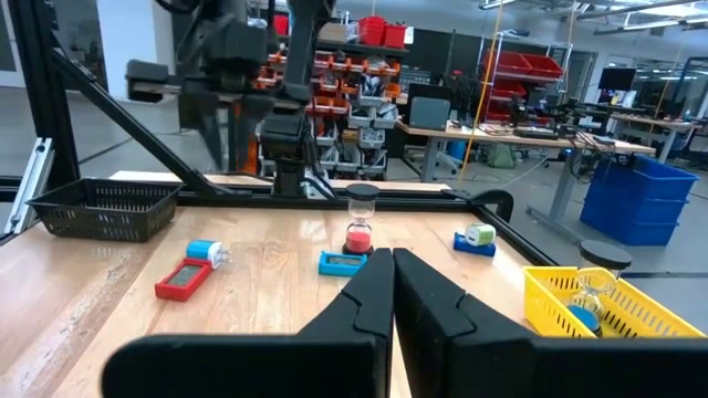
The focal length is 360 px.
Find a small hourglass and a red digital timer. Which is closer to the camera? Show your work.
Small hourglass: pixel (362, 192), depth ~ 49.8 cm
Red digital timer: pixel (175, 287), depth ~ 38.3 cm
Compare the depths: 38.3 < 49.8
Closer: red digital timer
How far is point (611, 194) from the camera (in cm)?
264.3
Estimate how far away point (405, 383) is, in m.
0.313
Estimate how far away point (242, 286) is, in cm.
42.2
